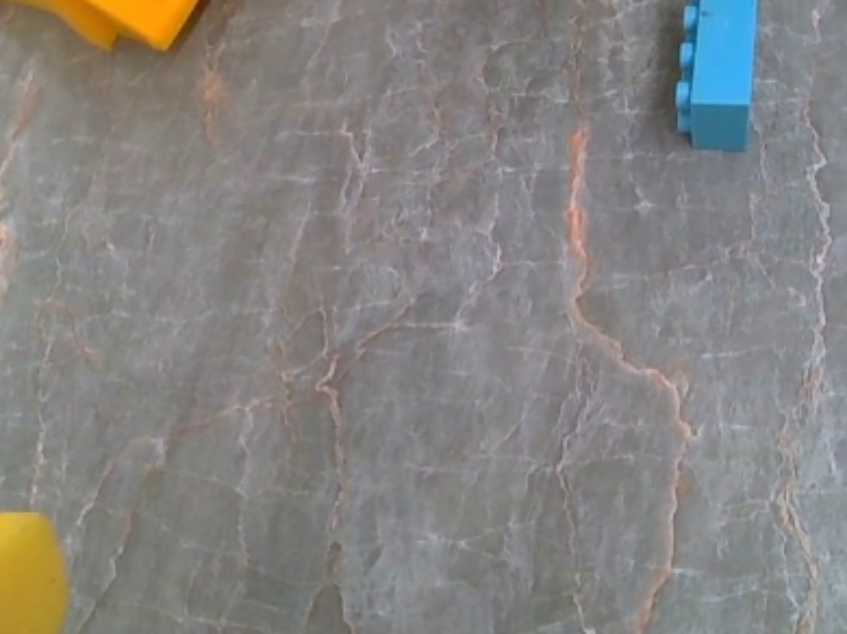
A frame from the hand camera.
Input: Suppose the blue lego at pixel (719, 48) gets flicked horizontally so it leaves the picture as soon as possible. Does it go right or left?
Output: right
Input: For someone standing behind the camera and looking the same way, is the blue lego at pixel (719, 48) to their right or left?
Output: right
